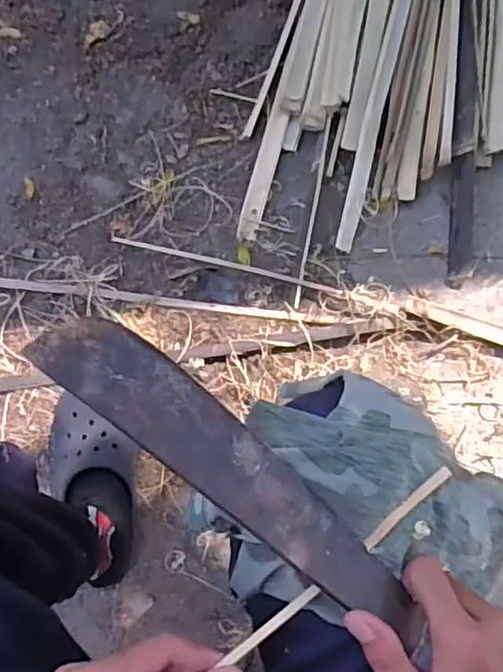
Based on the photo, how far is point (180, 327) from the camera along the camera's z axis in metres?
0.93

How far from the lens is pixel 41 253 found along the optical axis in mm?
980

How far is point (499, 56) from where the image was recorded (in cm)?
106.0

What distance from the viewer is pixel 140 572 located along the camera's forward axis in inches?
32.38

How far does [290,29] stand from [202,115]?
0.704 feet

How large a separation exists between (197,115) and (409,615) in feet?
3.01

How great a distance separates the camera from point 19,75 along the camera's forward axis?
3.571ft

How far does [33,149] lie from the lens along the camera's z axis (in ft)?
3.41

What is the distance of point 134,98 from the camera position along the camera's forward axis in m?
1.08

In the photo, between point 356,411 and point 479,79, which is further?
point 479,79

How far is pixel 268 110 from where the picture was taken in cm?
105.7

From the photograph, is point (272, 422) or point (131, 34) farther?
point (131, 34)

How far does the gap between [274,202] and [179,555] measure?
0.57 m

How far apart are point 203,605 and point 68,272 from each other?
20.95 inches

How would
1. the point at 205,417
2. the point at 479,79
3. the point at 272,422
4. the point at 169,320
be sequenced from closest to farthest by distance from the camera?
the point at 205,417 < the point at 272,422 < the point at 169,320 < the point at 479,79

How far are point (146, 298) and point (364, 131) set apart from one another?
440mm

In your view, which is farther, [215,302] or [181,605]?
[215,302]

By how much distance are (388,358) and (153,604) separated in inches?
19.02

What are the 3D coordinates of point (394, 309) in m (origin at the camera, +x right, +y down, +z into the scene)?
(0.210, -0.036, 0.911)

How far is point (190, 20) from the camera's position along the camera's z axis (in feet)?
3.69

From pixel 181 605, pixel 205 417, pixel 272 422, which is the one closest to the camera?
pixel 205 417

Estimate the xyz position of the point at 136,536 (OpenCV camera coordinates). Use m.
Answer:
(-0.160, 0.279, 0.832)

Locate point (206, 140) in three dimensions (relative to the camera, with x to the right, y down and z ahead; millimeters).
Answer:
(-75, -322, 1059)
